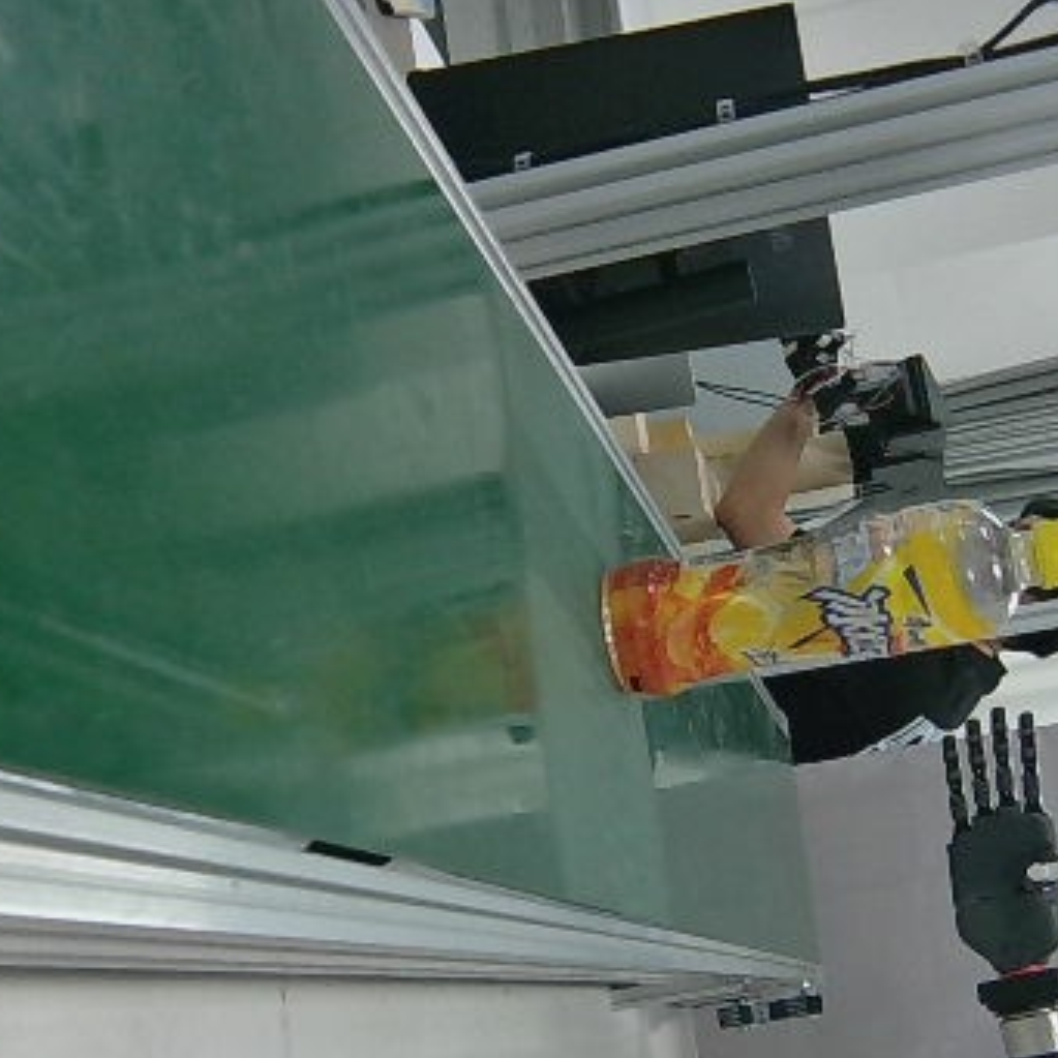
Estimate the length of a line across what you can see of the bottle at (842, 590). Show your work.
Physical size ≈ 5.9 cm
Endpoints: (833, 535), (853, 655)
Size in the image = sqrt((853 - 833)^2 + (655 - 535)^2) = 122 px
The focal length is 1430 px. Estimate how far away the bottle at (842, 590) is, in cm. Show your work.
Depth = focal length * physical size / size in the image = 1430 * 5.9 / 122 = 69.2 cm
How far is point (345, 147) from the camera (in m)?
0.393
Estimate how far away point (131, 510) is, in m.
0.244
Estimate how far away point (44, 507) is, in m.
0.219
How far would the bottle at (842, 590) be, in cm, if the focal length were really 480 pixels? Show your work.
Depth = focal length * physical size / size in the image = 480 * 5.9 / 122 = 23.2 cm
